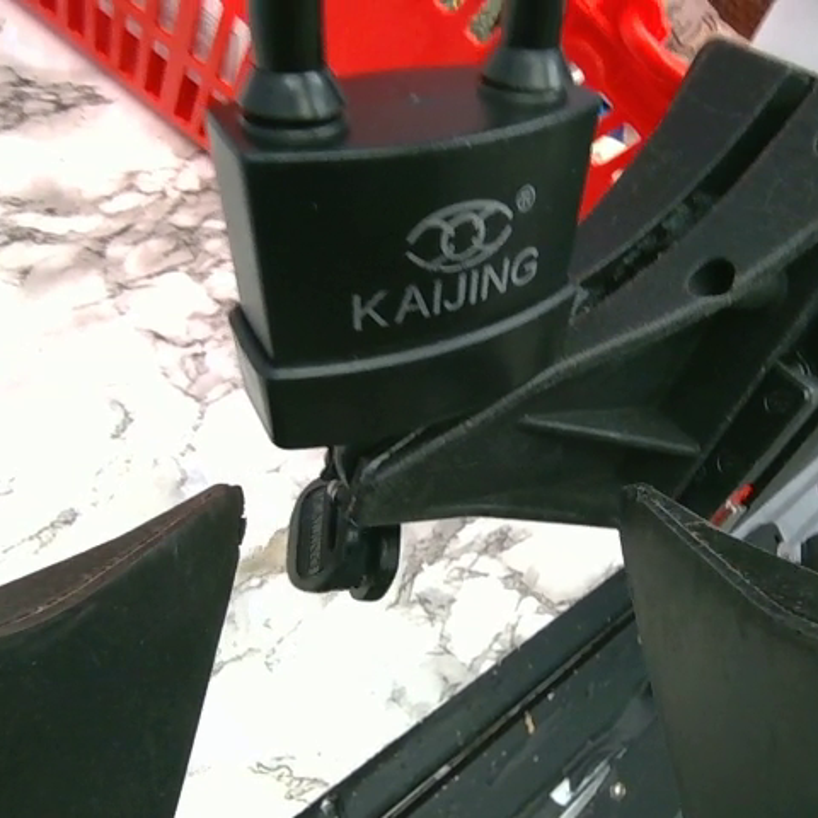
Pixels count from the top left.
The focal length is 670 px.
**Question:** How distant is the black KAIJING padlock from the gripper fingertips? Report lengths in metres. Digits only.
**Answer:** 0.079

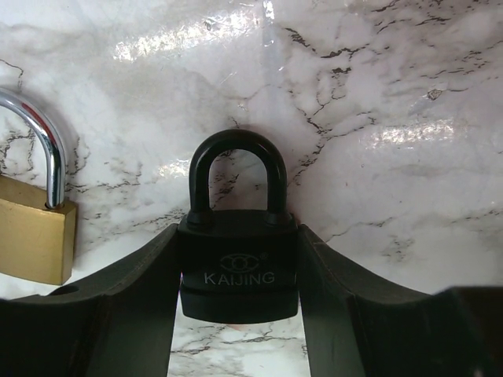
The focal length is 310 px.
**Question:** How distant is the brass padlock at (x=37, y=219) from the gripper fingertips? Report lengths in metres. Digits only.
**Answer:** 0.101

